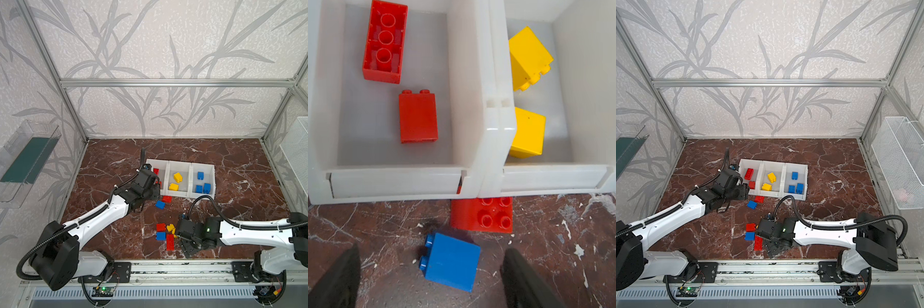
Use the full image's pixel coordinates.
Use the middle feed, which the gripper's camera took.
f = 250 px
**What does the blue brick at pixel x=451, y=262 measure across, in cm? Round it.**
about 4 cm

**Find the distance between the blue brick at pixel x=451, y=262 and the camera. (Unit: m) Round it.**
about 0.19 m

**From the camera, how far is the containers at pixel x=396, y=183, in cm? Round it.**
about 17 cm

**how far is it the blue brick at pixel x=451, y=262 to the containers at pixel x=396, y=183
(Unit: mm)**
about 76 mm

